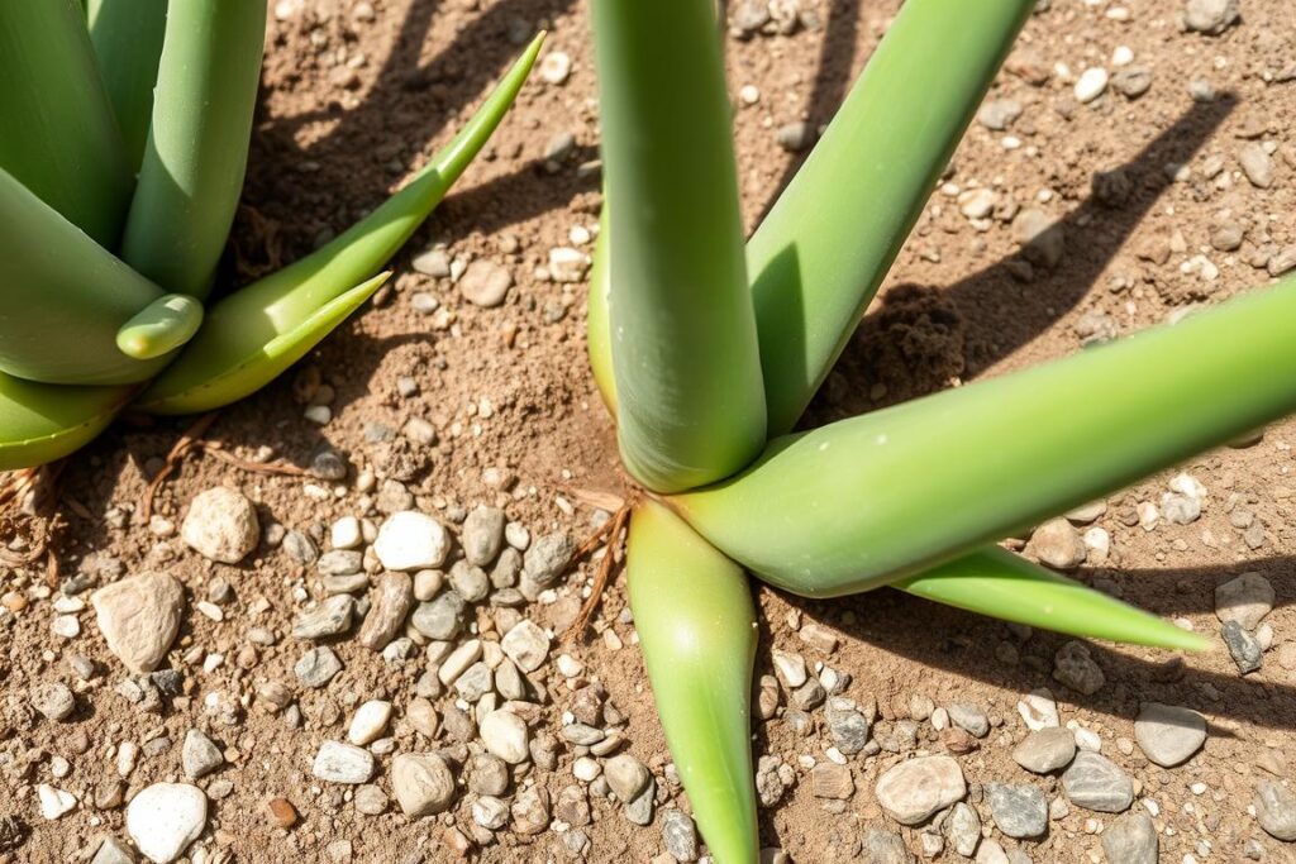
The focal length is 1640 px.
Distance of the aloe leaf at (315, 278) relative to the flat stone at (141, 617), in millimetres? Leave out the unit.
110
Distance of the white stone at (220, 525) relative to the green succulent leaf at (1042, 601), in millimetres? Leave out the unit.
232
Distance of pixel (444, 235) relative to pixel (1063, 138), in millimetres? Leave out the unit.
205
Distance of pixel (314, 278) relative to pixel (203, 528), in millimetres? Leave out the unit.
80
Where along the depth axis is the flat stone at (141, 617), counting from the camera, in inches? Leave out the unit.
18.2
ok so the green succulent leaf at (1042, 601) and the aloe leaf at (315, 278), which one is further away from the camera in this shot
aloe leaf
